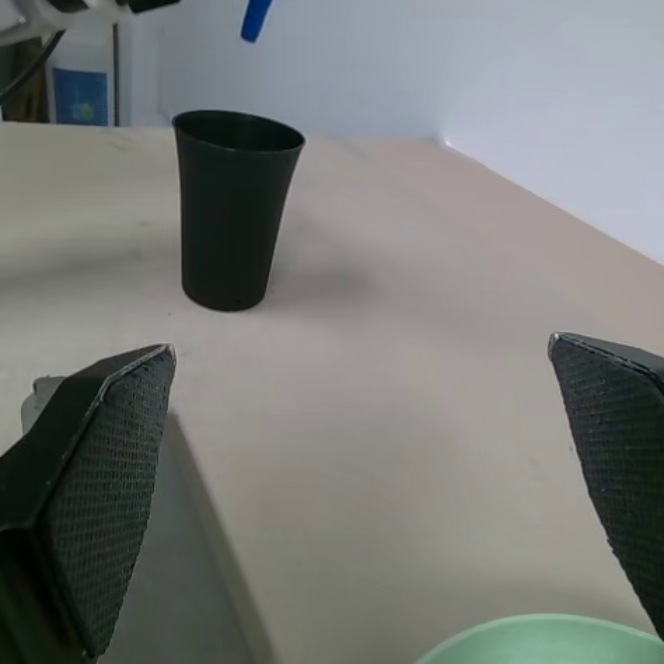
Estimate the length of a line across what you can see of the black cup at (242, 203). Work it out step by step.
Physical size ~ 12.5 cm
Edges: (237, 112), (248, 308)
Size in the image = sqrt((248 - 237)**2 + (308 - 112)**2) = 196 px
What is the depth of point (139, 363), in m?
0.088
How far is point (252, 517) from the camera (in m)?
0.235
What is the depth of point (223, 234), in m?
0.317
